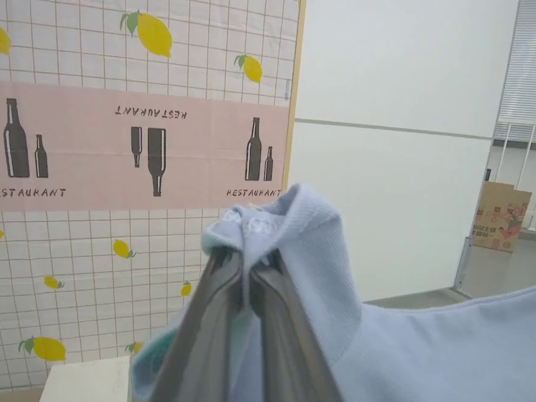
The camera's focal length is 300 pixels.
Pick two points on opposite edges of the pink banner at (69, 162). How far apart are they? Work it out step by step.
True size ≈ 29.4 cm
Endpoints: (69, 87), (69, 209)
Size in pixels = 209 - 87 = 122 px
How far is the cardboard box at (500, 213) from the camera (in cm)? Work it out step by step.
True size ≈ 55.5 cm
Endpoints: (492, 248), (508, 184)
Size in pixels = √((508 - 492)² + (248 - 184)²) = 66 px
Distance from the camera = focal length × true size / size in pixels = 300 × 55.5 / 66 = 252.3 cm
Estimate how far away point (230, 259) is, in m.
0.085
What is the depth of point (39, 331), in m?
0.804
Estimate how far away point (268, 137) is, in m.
0.862
